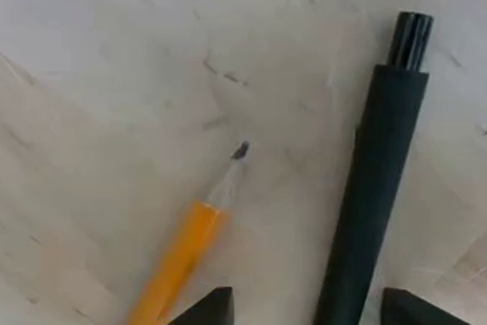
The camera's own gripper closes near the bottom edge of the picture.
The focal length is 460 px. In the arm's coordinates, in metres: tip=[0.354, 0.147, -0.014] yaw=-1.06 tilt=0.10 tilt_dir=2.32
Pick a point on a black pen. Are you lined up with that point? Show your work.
Black pen: pixel (349, 250)
Where the gripper would land: (317, 310)
Offset right in the image ≈ 0.007 m
Offset up in the image ≈ 0.018 m
Image right, in the arm's axes = (cos(yaw), sin(yaw)) = (cos(-1.06), sin(-1.06)) = (0.489, -0.872)
Image up, in the arm's axes = (-sin(yaw), cos(yaw)) = (0.872, 0.489)
Move = offset right × image right + offset up × image up = 0.007 × (0.489, -0.872) + 0.018 × (0.872, 0.489) = (0.019, 0.003) m
Target = tip + move = (0.354, 0.147) + (0.019, 0.003) = (0.373, 0.150) m
Length of the move = √(0.019² + 0.003²) = 0.019 m
Lined up (within 0.02 m)? 0.019 < 0.02, so yes
